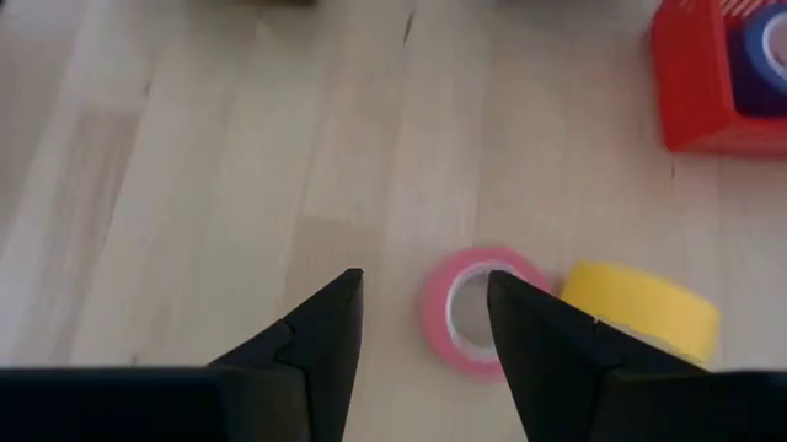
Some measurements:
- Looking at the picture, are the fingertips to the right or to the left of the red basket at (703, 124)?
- left
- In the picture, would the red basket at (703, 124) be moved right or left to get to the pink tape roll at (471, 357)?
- left
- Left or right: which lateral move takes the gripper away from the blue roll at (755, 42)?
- left
